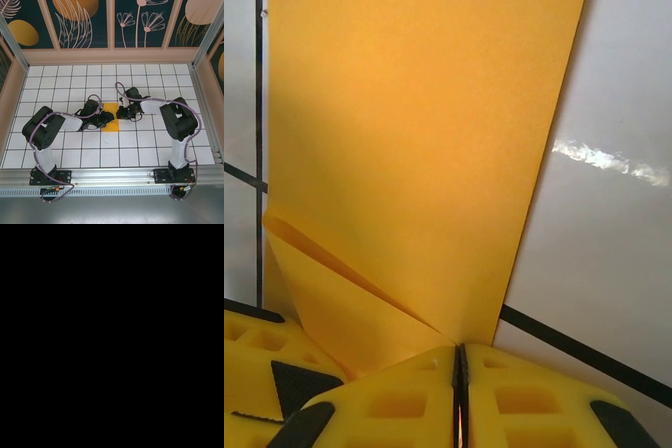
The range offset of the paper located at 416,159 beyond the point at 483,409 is 3.1 centimetres.
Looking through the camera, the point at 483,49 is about 7.6 centimetres away.
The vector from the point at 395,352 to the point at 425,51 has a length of 8.1 centimetres.
